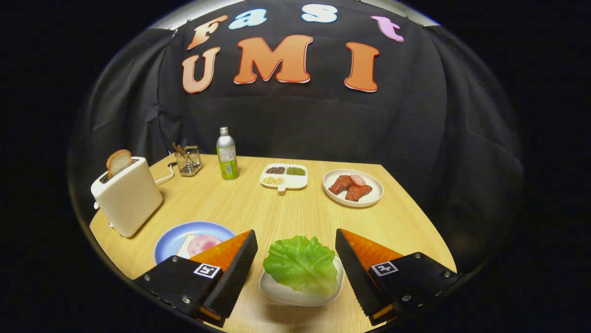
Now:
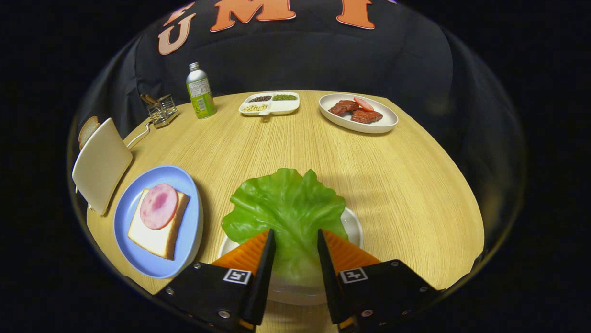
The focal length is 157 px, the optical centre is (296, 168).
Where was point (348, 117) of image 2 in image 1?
[344, 193]
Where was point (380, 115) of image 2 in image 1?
[370, 189]
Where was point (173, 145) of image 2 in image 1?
[205, 201]
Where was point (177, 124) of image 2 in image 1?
[203, 178]
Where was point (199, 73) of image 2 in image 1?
[228, 140]
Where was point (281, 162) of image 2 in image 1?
[295, 230]
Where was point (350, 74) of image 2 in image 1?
[351, 145]
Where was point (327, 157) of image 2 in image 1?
[326, 227]
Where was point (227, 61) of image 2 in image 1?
[247, 123]
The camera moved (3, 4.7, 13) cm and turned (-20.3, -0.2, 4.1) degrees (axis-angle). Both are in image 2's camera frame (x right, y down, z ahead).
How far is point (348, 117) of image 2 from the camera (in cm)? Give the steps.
Same point in image 1: (344, 193)
Lens distortion: too large to triangulate
Depth by eye: about 35.5 cm
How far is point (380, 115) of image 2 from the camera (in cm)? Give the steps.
Same point in image 1: (370, 189)
Lens distortion: too large to triangulate
Depth by eye: about 34.5 cm
